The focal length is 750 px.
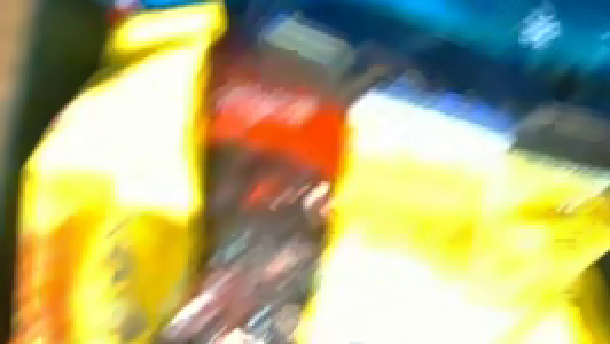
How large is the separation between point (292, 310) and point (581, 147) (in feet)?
0.316

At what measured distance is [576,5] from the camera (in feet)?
0.638

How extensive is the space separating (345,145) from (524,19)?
0.063 meters

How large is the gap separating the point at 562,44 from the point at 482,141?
0.035 meters

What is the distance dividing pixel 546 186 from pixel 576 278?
0.026 m

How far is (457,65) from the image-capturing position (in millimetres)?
203

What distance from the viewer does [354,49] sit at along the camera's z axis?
20.1cm

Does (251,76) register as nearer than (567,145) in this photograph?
No

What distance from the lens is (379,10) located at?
0.210 metres

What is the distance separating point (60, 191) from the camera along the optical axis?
0.642 ft

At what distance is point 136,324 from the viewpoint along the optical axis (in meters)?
0.190

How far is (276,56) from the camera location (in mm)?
205

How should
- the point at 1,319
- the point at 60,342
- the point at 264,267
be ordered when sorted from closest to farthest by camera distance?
the point at 60,342
the point at 1,319
the point at 264,267

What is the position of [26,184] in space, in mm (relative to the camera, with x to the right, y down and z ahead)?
(-75, 3, 203)

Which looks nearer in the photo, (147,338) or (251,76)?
(147,338)

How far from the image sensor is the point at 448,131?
0.197 m

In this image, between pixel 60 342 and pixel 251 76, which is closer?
pixel 60 342

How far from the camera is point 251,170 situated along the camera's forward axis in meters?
0.225

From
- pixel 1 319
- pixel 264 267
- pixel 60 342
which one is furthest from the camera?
pixel 264 267

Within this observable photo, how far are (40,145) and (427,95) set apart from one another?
0.348 ft

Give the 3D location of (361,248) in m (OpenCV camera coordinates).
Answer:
(0.016, 0.022, 0.213)

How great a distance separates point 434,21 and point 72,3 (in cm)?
10.3

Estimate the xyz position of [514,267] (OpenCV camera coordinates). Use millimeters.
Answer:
(57, 26, 203)
